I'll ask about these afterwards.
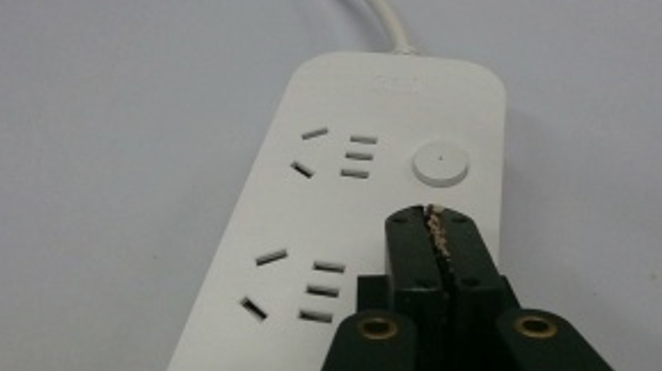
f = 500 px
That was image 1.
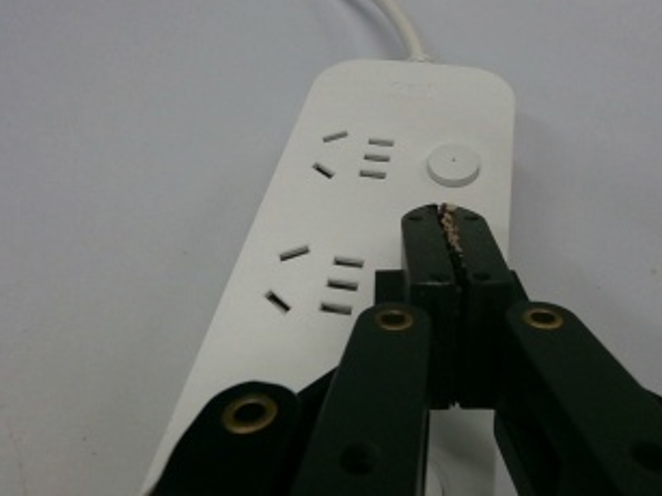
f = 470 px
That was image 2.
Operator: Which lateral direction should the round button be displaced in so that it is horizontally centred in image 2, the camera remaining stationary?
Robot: left
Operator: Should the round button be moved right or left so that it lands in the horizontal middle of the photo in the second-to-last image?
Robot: left
